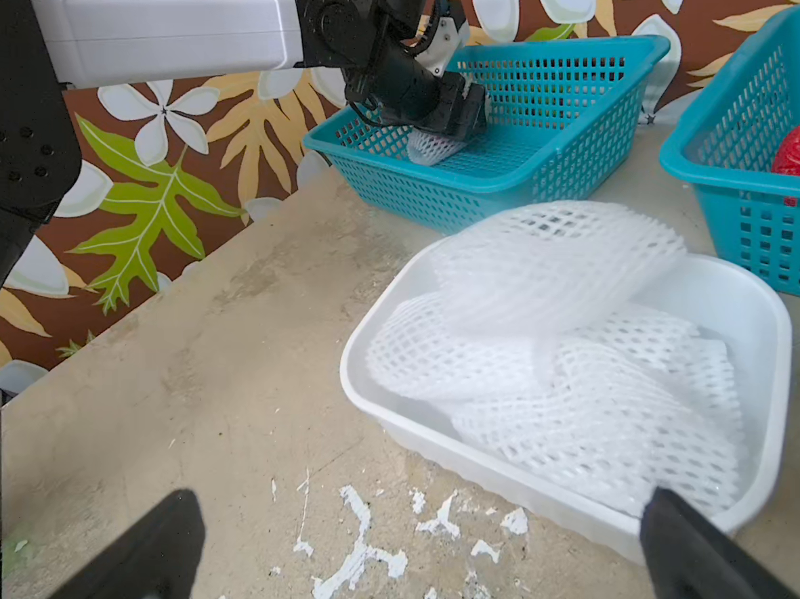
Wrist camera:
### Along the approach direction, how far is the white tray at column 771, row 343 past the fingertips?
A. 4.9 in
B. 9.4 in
A. 4.9 in

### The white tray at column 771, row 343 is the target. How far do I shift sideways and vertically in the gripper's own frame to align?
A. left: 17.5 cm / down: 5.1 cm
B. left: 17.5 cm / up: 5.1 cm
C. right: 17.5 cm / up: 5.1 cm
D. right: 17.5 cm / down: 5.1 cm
D. right: 17.5 cm / down: 5.1 cm

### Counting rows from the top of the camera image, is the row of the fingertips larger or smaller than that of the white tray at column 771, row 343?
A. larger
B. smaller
A. larger

